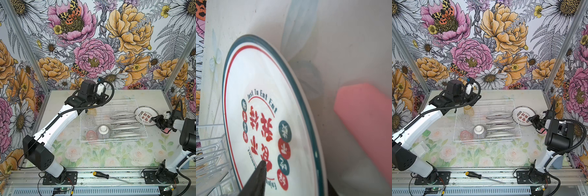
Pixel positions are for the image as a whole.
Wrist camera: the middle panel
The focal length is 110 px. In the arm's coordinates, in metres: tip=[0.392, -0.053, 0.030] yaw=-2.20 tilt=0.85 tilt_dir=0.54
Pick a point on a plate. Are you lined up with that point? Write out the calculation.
Plate: at (252, 76)
Going straight down, the gripper lands at: (291, 163)
Gap right in the image ≈ -0.057 m
Gap up in the image ≈ 0.073 m
Image right, in the arm's axes = (cos(yaw), sin(yaw)) = (cos(-2.20), sin(-2.20)) = (-0.589, -0.808)
Image up, in the arm's axes = (-sin(yaw), cos(yaw)) = (0.808, -0.589)
Move = gap right × image right + gap up × image up = -0.057 × (-0.589, -0.808) + 0.073 × (0.808, -0.589) = (0.093, 0.003) m
Goal = tip + move = (0.392, -0.053) + (0.093, 0.003) = (0.485, -0.050) m
Length of the move = √(0.093² + 0.003²) = 0.093 m
Lined up (within 0.02 m)? 0.093 ≥ 0.02, so no
